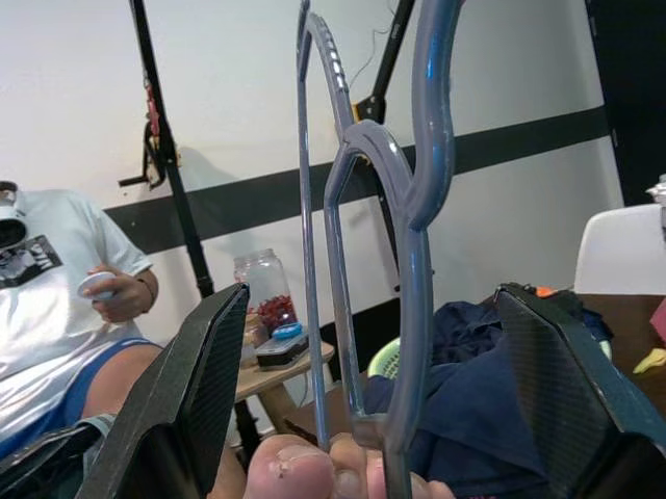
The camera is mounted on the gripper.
Query: How far is the white shirt at (53, 282) from me, looking through this camera in inches? Answer in JSON.
Result: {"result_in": 34.7}
Query: Tell me by how much point (153, 72) is farther from the camera than point (238, 349). Report lengths in inches. Answer in JSON.
Result: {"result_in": 47.1}
Query: How far is point (203, 345) from where the picture was taken in inches? Answer in JSON.
Result: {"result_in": 3.2}
Query: Quick one: depth of point (66, 348) in inches? Answer in JSON.
Result: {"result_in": 33.3}
Query: How far apart are point (203, 345) and the white shirt at (53, 282) in real space, point to point in inches? Answer in JSON.
Result: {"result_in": 38.5}
Query: From the camera's point of view, which is nearer: point (118, 435) or point (373, 366)? Answer in JSON.
Result: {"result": "point (118, 435)"}
